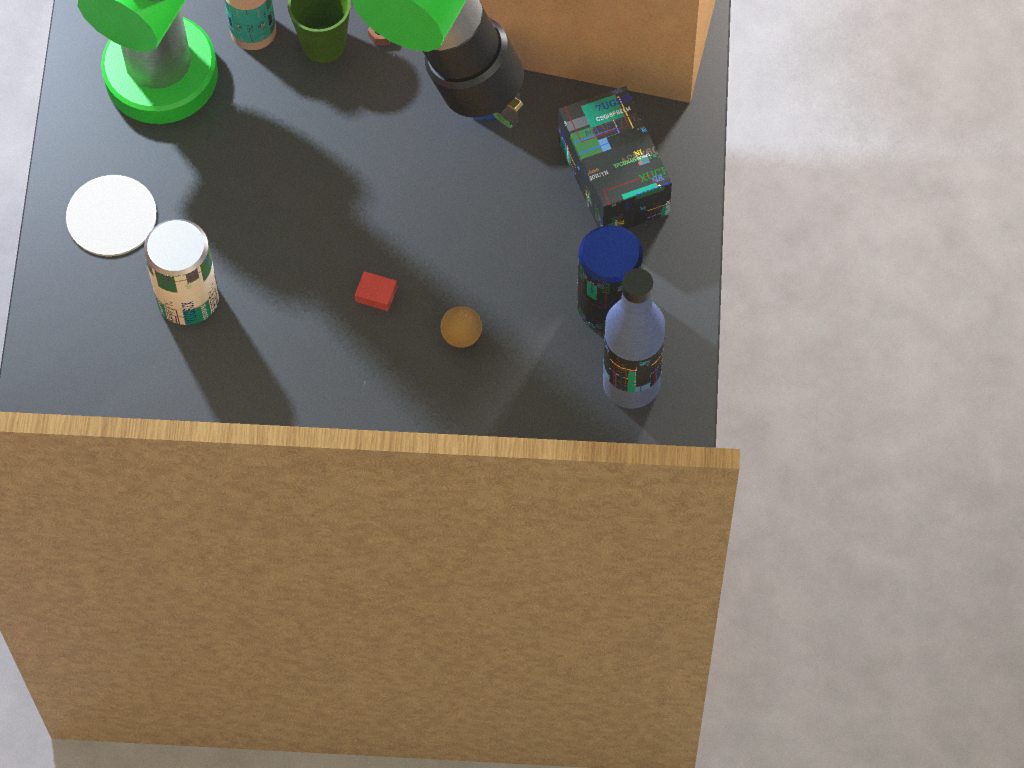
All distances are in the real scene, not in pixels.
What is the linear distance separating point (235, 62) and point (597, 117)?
0.417 metres

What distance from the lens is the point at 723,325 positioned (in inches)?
150.74

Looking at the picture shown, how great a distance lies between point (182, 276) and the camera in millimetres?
3060

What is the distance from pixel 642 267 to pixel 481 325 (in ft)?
0.623

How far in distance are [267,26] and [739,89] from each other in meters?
0.900

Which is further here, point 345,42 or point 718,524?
point 345,42

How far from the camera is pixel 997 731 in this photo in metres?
3.597

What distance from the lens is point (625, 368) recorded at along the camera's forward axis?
3.034 metres

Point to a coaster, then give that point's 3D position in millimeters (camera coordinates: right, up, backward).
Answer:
(111, 215), at (-429, 181, -3216)

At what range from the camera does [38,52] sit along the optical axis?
401.0 cm

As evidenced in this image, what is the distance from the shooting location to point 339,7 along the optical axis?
327.3 cm

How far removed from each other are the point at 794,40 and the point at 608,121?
88.6 cm

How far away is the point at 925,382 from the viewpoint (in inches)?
149.30

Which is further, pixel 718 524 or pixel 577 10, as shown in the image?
pixel 577 10

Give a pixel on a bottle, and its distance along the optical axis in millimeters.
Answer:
[634, 343], 2986 millimeters

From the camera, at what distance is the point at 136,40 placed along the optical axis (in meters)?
3.121

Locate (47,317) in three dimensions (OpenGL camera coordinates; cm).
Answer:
(-49.1, 7.0, -317.0)

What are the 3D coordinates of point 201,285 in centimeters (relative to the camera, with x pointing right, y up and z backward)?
(-32.0, 10.2, -309.7)
